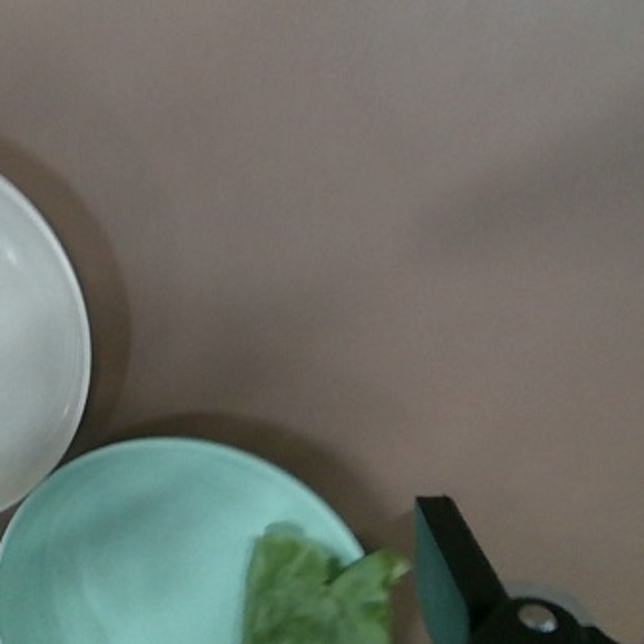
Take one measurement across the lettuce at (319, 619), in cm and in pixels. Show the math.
Real size ≈ 7.1 cm
Edge pixels: (243, 607), (389, 630)
Apparent size = √((389 - 243)² + (630 - 607)²) = 148 px
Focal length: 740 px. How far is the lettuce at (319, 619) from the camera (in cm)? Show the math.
Distance from the camera = focal length × real size / apparent size = 740 × 7.1 / 148 = 35.5 cm
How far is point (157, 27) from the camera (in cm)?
32.6
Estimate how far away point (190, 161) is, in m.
0.334
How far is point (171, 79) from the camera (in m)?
0.329
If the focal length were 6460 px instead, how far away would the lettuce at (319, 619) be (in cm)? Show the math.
Distance from the camera = focal length × real size / apparent size = 6460 × 7.1 / 148 = 309.9 cm
